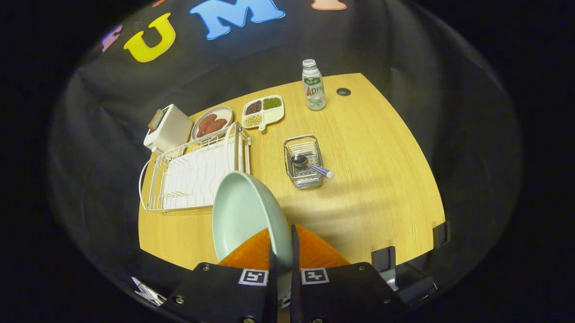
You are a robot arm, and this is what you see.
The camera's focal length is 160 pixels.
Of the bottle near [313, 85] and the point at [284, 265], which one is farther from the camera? The bottle near [313, 85].
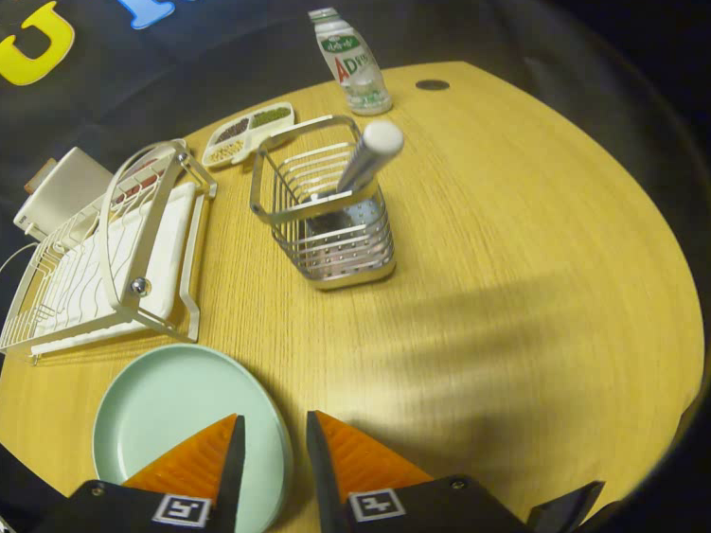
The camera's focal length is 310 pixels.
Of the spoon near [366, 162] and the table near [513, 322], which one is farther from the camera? The table.
